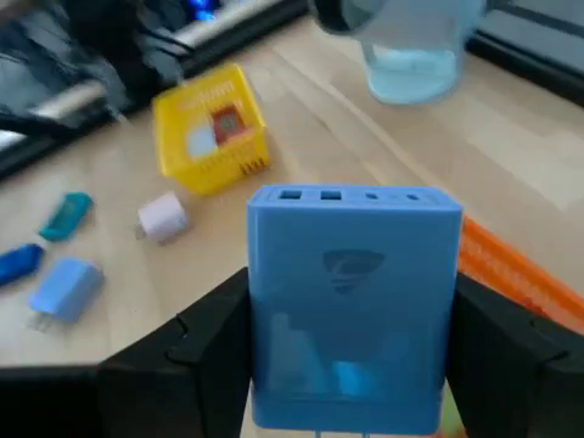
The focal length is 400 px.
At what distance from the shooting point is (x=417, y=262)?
0.080 metres

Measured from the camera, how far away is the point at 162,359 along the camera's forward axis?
0.198 feet

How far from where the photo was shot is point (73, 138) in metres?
0.610

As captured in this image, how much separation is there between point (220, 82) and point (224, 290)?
1.507 ft

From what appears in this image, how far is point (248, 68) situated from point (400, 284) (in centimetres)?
56.3

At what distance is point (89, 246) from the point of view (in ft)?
1.477

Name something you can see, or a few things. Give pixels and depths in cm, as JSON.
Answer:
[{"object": "light blue blocky plug-in charger", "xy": [351, 303], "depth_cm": 8.3}]

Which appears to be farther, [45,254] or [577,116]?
[45,254]

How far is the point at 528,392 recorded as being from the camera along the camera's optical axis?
0.061 metres

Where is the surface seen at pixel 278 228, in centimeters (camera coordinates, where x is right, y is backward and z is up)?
(-0.3, -8.1, -0.2)

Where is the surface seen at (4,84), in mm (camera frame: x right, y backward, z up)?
(-2144, -3014, 1004)

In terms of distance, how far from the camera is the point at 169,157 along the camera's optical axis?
42.5 centimetres

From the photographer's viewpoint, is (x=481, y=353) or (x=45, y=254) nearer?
(x=481, y=353)

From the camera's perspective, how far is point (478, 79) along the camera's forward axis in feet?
1.354

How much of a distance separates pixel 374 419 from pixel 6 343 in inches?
17.31

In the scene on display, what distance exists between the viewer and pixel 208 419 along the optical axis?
0.067 meters

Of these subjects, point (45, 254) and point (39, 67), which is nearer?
point (45, 254)
